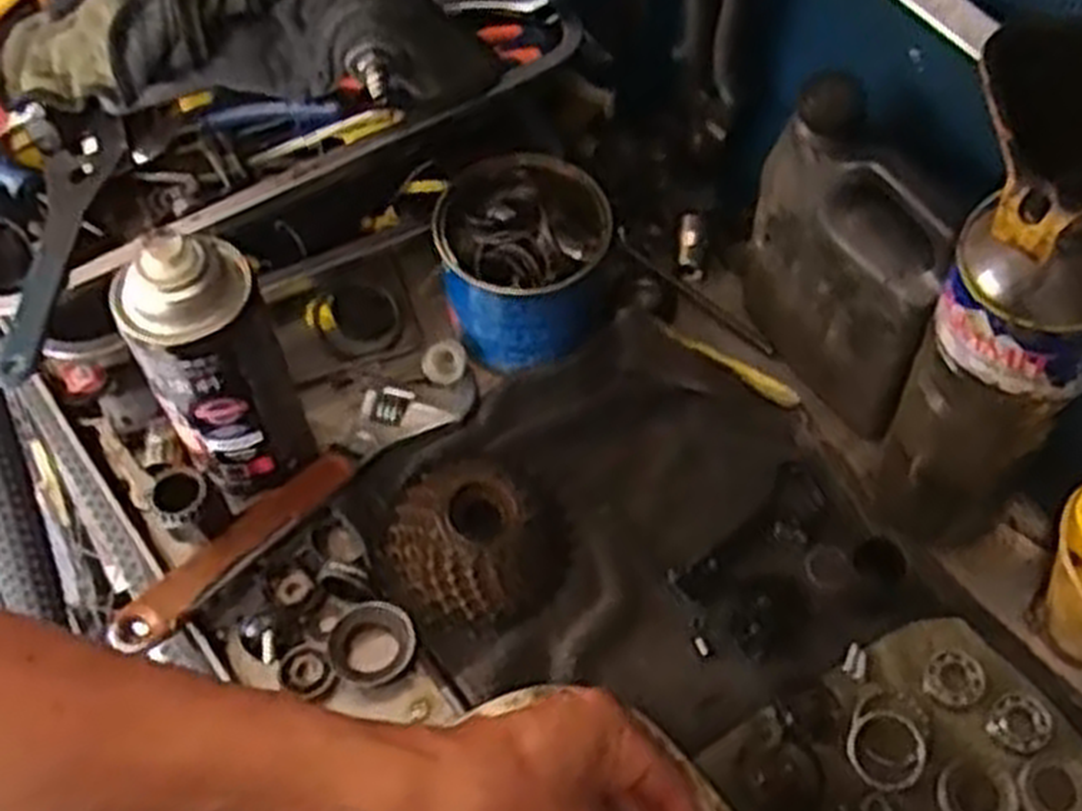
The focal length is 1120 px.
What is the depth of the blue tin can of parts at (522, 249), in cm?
67.8
